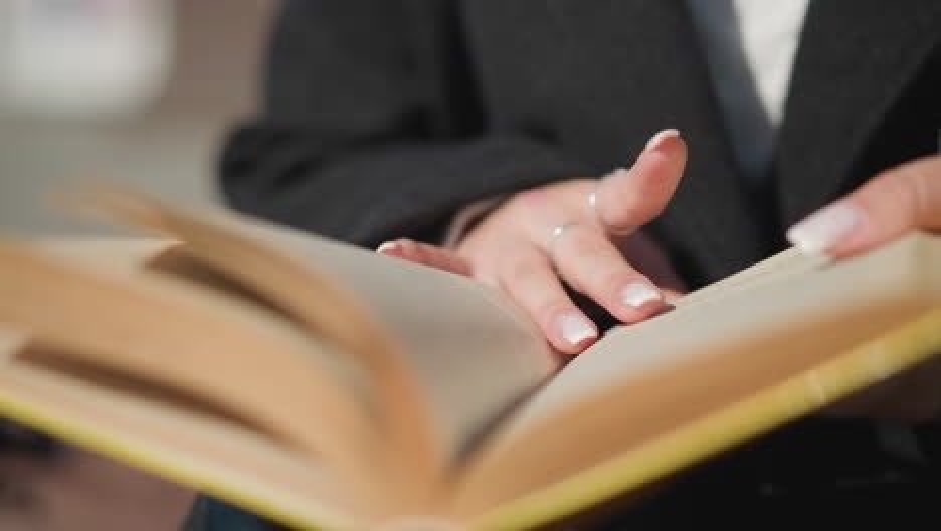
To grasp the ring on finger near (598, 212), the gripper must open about 0.02 m.
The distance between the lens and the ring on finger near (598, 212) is 0.48 m.
